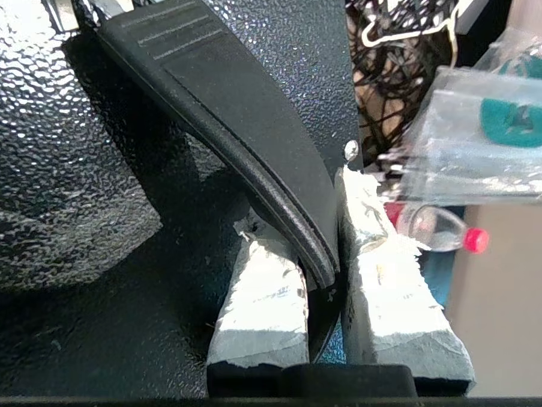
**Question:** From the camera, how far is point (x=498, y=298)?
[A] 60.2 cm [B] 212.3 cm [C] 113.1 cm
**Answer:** [A]

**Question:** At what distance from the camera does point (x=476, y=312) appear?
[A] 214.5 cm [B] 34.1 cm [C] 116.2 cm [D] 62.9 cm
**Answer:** [D]

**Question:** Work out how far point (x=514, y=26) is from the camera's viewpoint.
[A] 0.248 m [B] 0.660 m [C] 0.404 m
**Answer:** [B]

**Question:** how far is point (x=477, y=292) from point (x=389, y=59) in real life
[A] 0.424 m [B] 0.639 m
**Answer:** [A]

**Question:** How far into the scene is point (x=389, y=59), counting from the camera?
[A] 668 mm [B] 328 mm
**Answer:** [A]

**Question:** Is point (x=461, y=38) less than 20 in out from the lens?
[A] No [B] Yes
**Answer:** [A]

